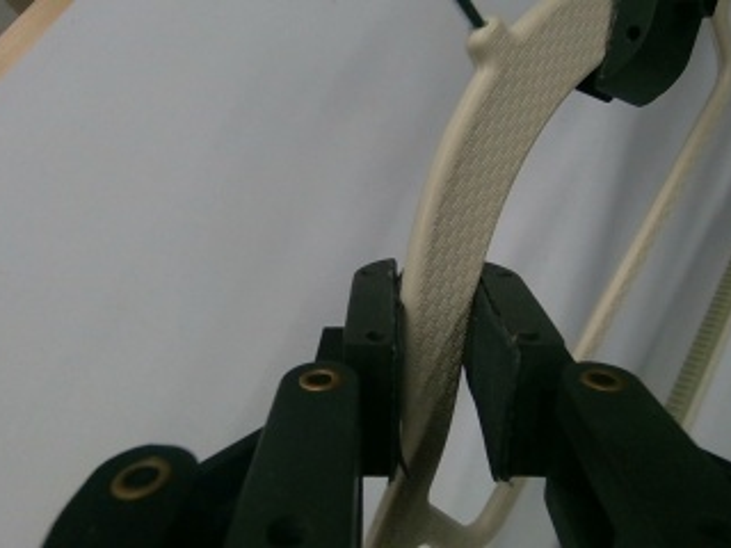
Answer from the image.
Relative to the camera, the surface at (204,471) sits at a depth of 2.5 inches.
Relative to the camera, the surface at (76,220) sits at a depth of 10.5 inches.
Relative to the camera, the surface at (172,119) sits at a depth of 11.2 inches.
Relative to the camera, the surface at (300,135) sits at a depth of 10.0 inches.
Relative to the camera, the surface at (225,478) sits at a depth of 2.6 inches.
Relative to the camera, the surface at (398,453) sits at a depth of 3.5 inches.
